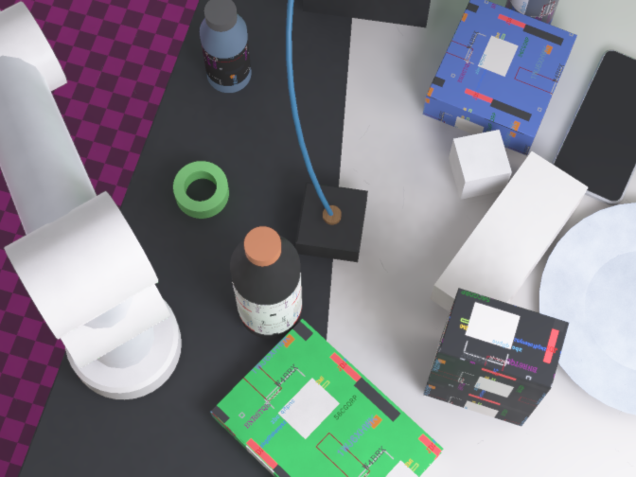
- Is the gap between the camera and the bottle at [267, 283] smaller than 2 meters? (yes/no)
- Yes.
- Work out how far the bottle at [267, 283] is from the phone at [613, 125]. Answer in metres. Answer in a sentence.
- My estimate is 0.421 meters.
- The block at [479, 164] — depth, in metres? Tell me briefly.
- Roughly 1.192 meters from the viewpoint.
- Let me know the depth of the phone at [613, 125]. Answer in metres. Tell me briefly.
- Roughly 1.248 meters from the viewpoint.
- What's the depth to pixel [483, 133], in metres? Tell me briefly.
- 1.203 meters or so.
